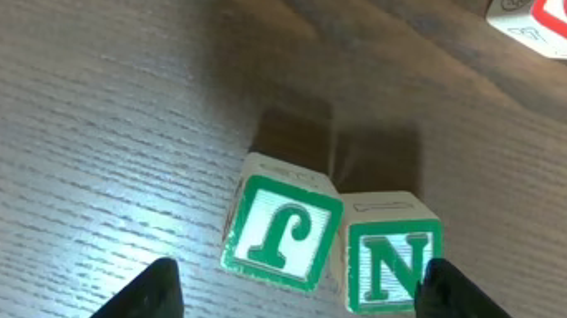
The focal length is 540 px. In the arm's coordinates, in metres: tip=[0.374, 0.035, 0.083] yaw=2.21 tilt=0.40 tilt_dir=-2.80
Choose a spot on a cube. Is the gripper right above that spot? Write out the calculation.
Cube: pixel (285, 209)
Where the gripper would land: (265, 201)
Error right in the picture: about 0.007 m
Error up in the picture: about -0.003 m
Picture right, in the arm's axes = (cos(yaw), sin(yaw)) = (cos(2.21), sin(2.21)) = (-0.597, 0.803)
Picture up, in the arm's axes = (-sin(yaw), cos(yaw)) = (-0.803, -0.597)
Move = error right * picture right + error up * picture up = 0.007 * (-0.597, 0.803) + (-0.003) * (-0.803, -0.597) = (-0.002, 0.007) m
Target = tip + move = (0.374, 0.035) + (-0.002, 0.007) = (0.372, 0.042) m
Distance to move = sqrt((-0.002)^2 + 0.007^2) = 0.007 m
Lined up (within 0.02 m)? 0.007 < 0.02, so yes
